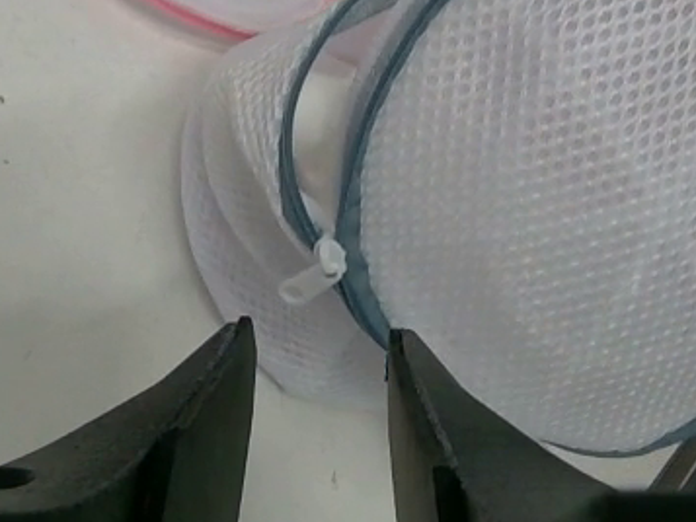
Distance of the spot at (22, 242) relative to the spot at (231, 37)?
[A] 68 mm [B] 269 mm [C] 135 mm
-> [C] 135 mm
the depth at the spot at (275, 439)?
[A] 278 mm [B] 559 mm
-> [A] 278 mm
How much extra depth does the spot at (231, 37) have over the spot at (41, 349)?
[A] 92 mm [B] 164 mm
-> [A] 92 mm
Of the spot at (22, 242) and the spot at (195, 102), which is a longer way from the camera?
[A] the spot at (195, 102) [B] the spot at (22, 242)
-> [A] the spot at (195, 102)
